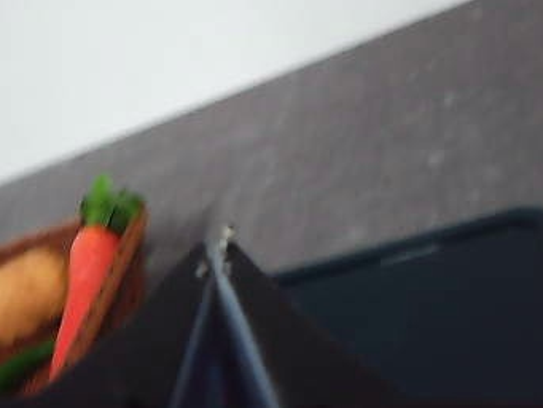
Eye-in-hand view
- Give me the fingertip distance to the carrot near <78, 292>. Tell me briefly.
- Around 0.407 m, I'd say.
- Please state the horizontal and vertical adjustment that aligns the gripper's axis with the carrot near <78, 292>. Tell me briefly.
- You'd move 0.096 m to the left and 0.224 m down.
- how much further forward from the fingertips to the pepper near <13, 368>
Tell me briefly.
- That'd be 0.316 m.
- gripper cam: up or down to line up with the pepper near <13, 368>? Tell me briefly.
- Nudge it down.
